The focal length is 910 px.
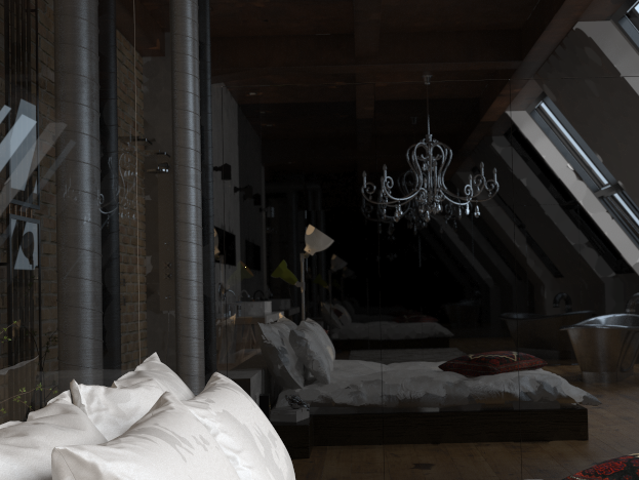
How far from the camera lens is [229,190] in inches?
175

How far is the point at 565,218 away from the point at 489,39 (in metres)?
0.95

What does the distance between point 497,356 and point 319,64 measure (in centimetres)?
167

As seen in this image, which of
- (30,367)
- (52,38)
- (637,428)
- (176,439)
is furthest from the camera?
(637,428)

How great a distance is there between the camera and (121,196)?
3.33 metres

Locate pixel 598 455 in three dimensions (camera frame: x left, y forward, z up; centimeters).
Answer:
(-134, 430, -104)

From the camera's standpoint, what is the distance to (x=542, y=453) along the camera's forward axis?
14.2 ft

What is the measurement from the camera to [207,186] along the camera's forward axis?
446 cm

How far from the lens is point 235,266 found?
4.43m

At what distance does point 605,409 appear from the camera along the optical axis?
4314mm

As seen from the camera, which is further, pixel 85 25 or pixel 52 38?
pixel 85 25

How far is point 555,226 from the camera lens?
4375mm

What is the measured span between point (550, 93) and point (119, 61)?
7.00 ft

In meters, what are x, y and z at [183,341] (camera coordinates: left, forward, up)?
(0.62, 4.18, -0.46)

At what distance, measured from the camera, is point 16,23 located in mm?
2356

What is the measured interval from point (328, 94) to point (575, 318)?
1.62 m

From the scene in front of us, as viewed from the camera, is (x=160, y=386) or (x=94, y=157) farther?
(x=94, y=157)

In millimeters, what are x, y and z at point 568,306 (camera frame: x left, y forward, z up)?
(-1206, 4352, -320)

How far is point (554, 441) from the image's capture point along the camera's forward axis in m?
4.32

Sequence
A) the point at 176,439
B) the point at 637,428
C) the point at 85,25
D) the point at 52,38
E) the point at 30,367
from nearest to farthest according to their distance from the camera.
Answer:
the point at 176,439, the point at 30,367, the point at 52,38, the point at 85,25, the point at 637,428

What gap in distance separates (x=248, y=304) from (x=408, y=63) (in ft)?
4.63

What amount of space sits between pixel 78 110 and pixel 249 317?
1.80m

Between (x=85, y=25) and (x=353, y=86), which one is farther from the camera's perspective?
(x=353, y=86)
